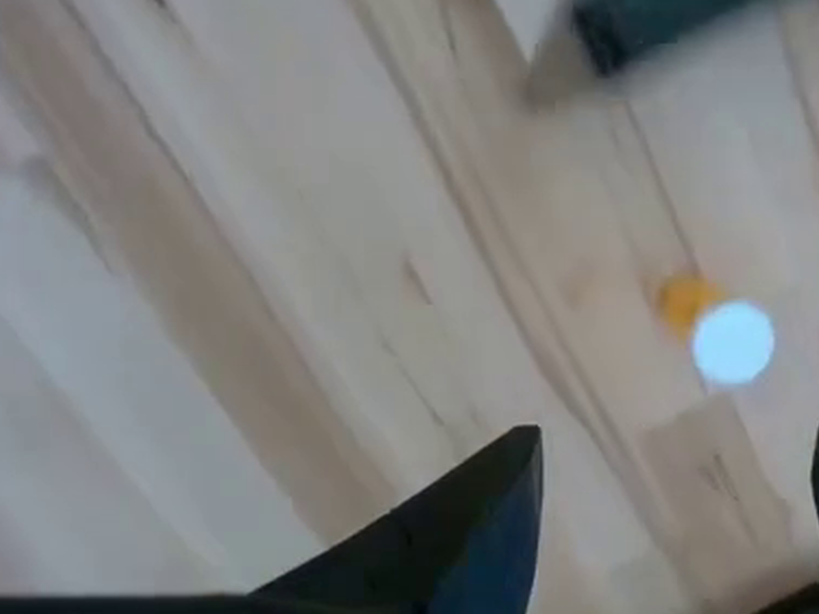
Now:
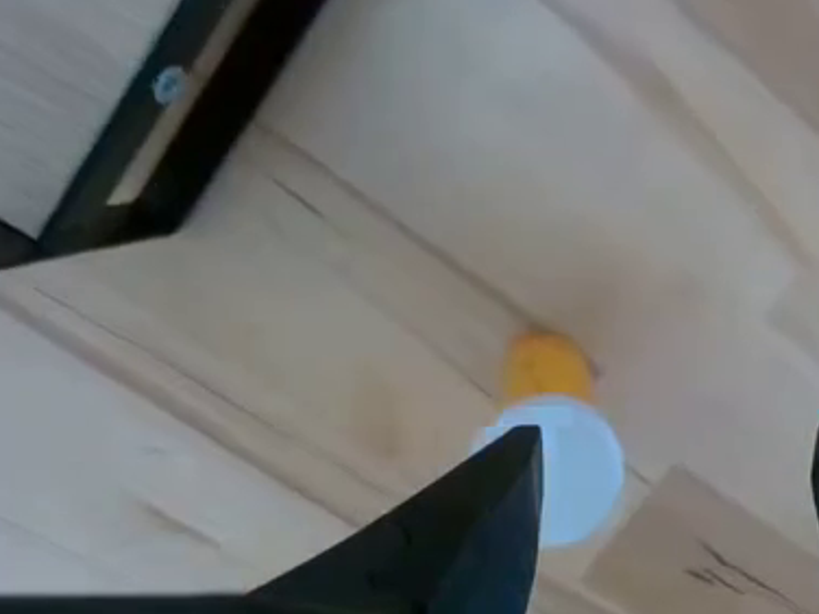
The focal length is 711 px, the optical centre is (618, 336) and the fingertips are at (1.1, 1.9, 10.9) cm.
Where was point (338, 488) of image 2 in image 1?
[534, 317]
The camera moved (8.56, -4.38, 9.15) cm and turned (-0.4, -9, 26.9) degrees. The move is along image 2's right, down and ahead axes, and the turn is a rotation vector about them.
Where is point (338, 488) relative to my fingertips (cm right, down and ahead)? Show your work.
In image 1: (534, 317)
Lens distortion: small
Without the rotation = (534, 317) rotated by (0.4, 9, -26.9) degrees = (641, 326)
Parallax in x = 641 - 338 = 303 px
Pixels from centre = 641 - 618 = 23 px
Depth = (focal length × move right - pixels from centre × move ahead) / parallax = (711 × 8.56 - 23 × 9.15) / 303 = (6086.16 - 210.45) / 303 = 5875.71 / 303 = 19.4 cm
Right of the camera = (x - centre x) × depth / focal length = (338 - 618) × 19.4 / 711 = -7.6 cm
Down from the camera = (y - centre y) × depth / focal length = (488 - 336) × 19.4 / 711 = 4.1 cm
From the fingertips = (right, down, depth) - fingertips = (-7.6, 4.1, 19.4) - (1.1, 1.9, 10.9) = (-8.7, 2.2, 8.5) cm
Between the fingers? no
